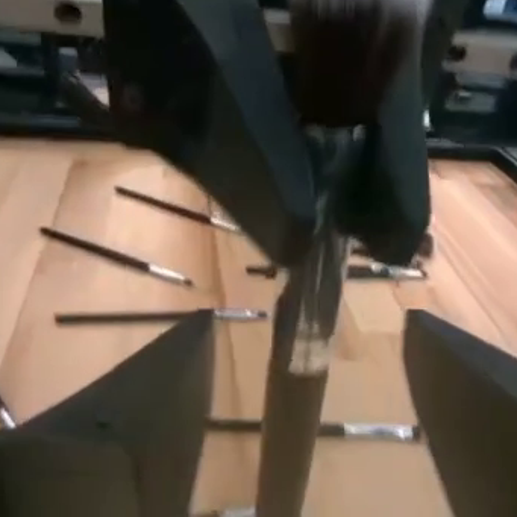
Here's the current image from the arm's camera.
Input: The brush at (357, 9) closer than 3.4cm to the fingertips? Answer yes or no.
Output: No.
